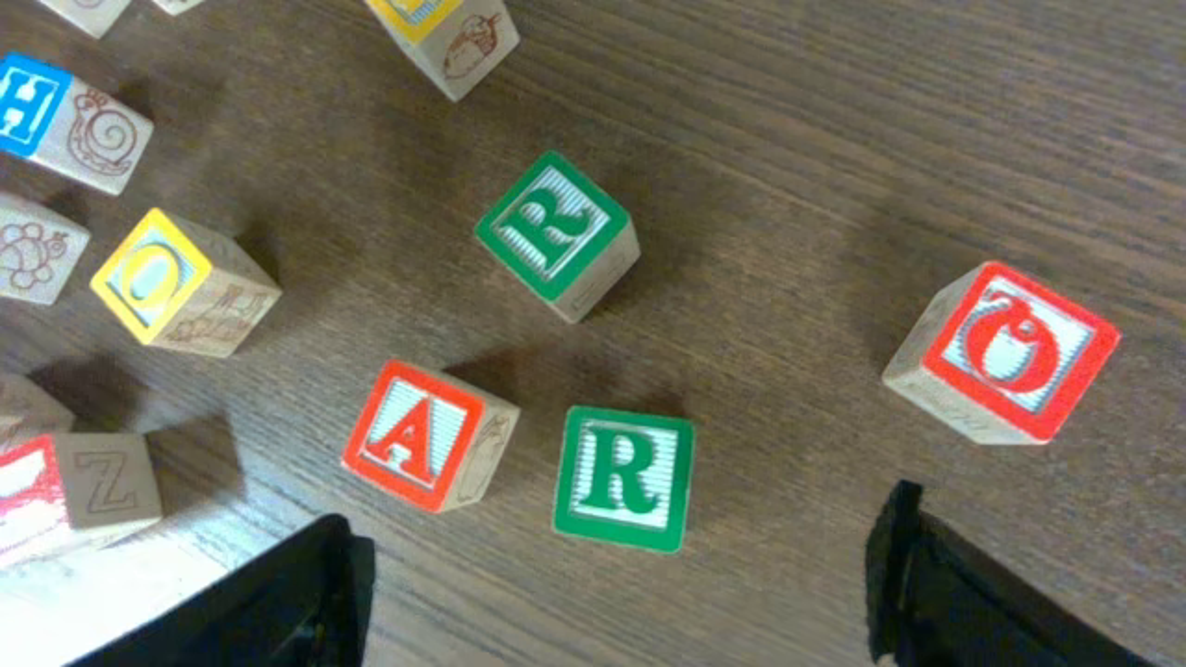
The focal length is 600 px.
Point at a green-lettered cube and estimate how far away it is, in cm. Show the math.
Position in the image: (623, 488)
Opposite edges: (561, 469), (689, 488)
Apparent span = √((689 − 561)² + (488 − 469)²) = 129 px
Actual span ≈ 3.0 cm
Depth = focal length × actual span / apparent span = 600 × 3.0 / 129 = 14.0 cm
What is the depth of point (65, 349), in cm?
20.9
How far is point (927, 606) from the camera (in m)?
0.079
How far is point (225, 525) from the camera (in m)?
0.188
